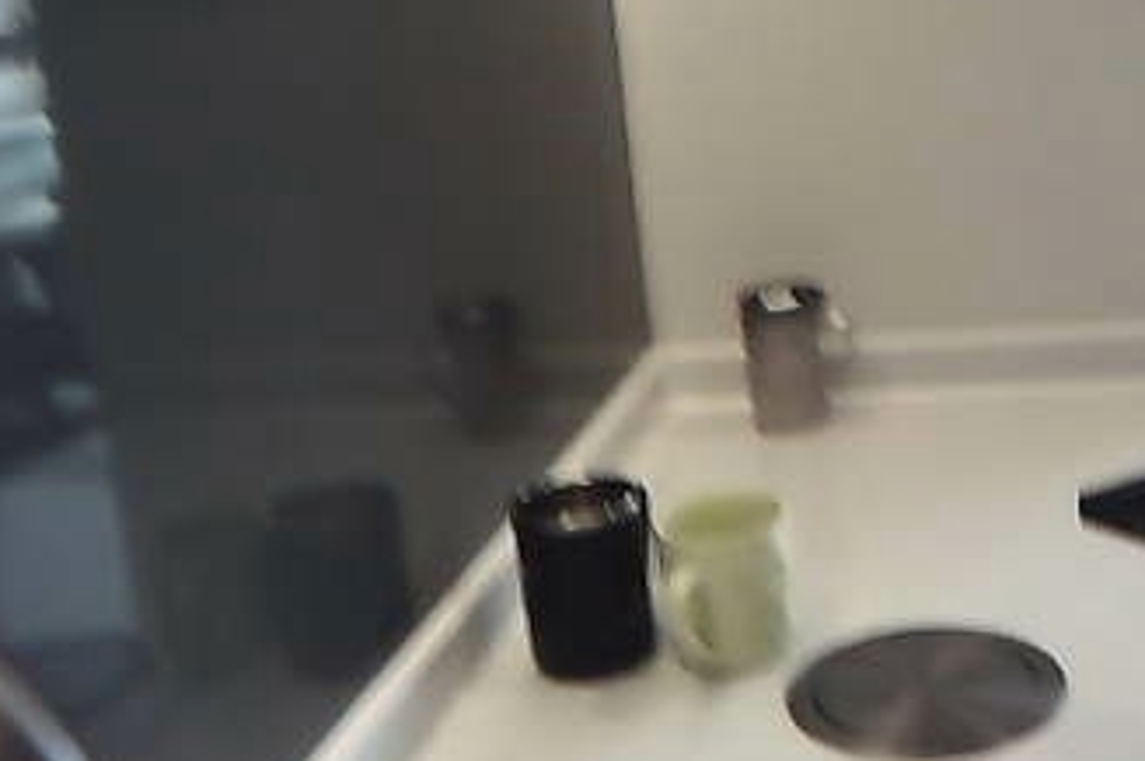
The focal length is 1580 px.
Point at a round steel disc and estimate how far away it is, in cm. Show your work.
Position in the image: (923, 696)
Edges: (787, 694), (1066, 694)
Span in pixels = 1066 − 787 = 279 px
Physical span ≈ 16.5 cm
Distance from the camera = focal length × physical span ÷ span in pixels = 1580 × 16.5 ÷ 279 = 93.4 cm
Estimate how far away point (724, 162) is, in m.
1.481
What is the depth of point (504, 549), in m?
1.105
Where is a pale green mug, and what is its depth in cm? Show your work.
Position in the image: (720, 577)
Edges: (724, 493), (724, 678)
Span in pixels = 678 − 493 = 185 px
Physical span ≈ 11.4 cm
Distance from the camera = focal length × physical span ÷ span in pixels = 1580 × 11.4 ÷ 185 = 97.4 cm
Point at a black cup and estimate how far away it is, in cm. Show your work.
Position in the image: (581, 577)
Edges: (577, 480), (605, 677)
Span in pixels = √((605 − 577)² + (677 − 480)²) = 199 px
Physical span ≈ 12.6 cm
Distance from the camera = focal length × physical span ÷ span in pixels = 1580 × 12.6 ÷ 199 = 100.0 cm
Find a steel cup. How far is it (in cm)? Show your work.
Position in the image: (783, 350)
Edges: (788, 281), (788, 431)
Span in pixels = 431 − 281 = 150 px
Physical span ≈ 13.5 cm
Distance from the camera = focal length × physical span ÷ span in pixels = 1580 × 13.5 ÷ 150 = 142.2 cm
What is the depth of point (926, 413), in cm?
142.7
